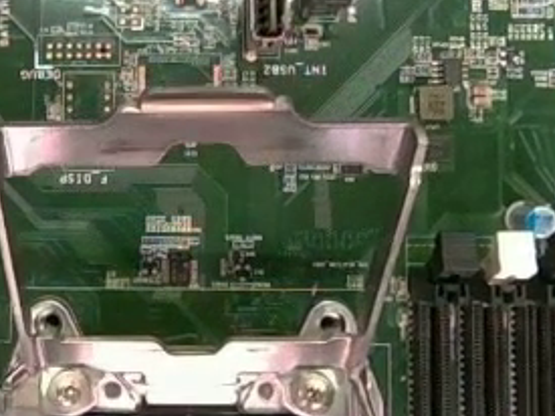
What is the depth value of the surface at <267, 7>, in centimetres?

15.1 centimetres.

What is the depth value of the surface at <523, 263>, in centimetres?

15.0 centimetres.

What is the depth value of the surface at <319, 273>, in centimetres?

16.4 centimetres.

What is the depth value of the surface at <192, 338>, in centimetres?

15.9 centimetres.

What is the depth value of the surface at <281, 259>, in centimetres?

16.3 centimetres.

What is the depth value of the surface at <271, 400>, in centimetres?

15.5 centimetres.

